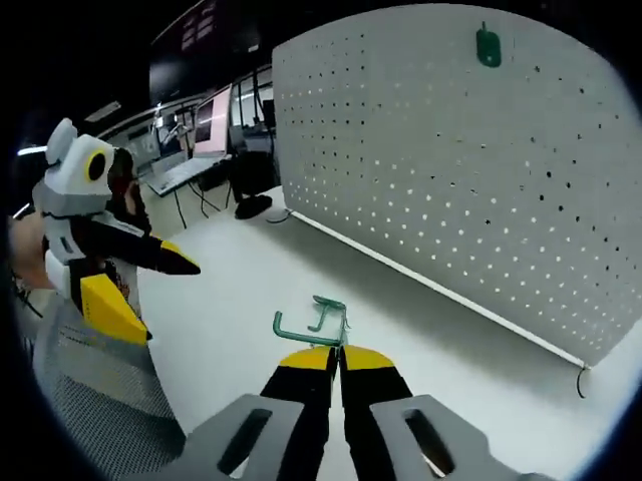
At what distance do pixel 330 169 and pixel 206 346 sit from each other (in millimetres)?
315

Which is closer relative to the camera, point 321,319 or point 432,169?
point 432,169

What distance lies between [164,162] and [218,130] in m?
3.49

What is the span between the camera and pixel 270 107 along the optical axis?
7.159ft

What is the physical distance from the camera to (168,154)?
2.89 m

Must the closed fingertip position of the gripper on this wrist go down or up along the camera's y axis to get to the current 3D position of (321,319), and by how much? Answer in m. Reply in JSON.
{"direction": "down", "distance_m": 0.035}

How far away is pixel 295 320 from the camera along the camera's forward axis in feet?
0.82

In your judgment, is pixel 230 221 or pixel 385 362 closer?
pixel 385 362

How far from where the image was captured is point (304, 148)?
345 millimetres

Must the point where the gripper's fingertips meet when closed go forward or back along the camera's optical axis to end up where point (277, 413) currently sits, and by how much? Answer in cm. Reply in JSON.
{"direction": "back", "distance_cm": 8.1}

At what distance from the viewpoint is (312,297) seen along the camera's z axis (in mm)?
281

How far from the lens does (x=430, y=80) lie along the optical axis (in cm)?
15.3

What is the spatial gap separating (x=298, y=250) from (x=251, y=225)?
0.15 meters

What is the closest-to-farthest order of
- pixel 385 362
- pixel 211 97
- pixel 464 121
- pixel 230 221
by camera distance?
pixel 385 362
pixel 464 121
pixel 230 221
pixel 211 97

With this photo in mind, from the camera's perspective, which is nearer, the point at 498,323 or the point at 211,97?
the point at 498,323

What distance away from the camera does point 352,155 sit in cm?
28.1

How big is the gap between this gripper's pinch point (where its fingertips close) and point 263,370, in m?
0.14

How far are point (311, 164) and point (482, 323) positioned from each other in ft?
1.21

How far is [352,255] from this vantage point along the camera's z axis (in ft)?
1.15

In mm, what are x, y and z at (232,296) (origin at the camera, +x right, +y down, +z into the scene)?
(-148, 74, 281)

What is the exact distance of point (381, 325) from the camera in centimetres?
24.0

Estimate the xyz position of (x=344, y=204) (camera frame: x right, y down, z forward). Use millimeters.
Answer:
(19, -66, 339)

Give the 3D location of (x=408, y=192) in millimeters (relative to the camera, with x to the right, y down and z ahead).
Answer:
(95, -66, 247)

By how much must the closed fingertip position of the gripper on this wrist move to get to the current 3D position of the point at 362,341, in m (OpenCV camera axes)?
(0.023, 0.054, 0.097)

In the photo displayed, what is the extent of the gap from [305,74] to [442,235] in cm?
31.9

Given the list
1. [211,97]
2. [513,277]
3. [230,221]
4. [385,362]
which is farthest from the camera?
[211,97]

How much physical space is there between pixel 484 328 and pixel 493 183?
0.605ft
